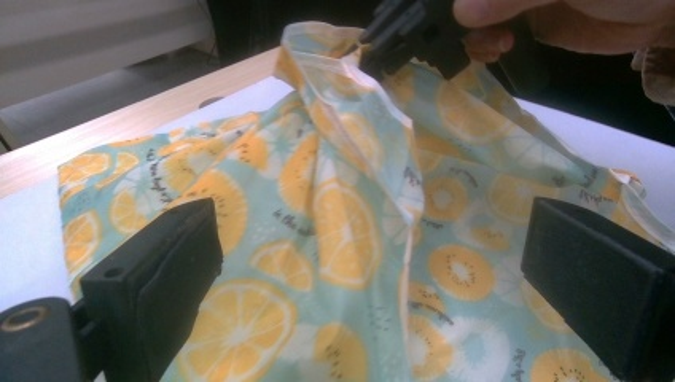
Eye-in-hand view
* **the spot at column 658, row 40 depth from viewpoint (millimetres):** 186
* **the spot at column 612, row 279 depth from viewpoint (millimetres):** 69
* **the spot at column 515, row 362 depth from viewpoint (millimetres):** 204
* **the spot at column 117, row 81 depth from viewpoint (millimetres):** 1647
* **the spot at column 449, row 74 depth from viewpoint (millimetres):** 201
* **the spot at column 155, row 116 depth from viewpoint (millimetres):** 413
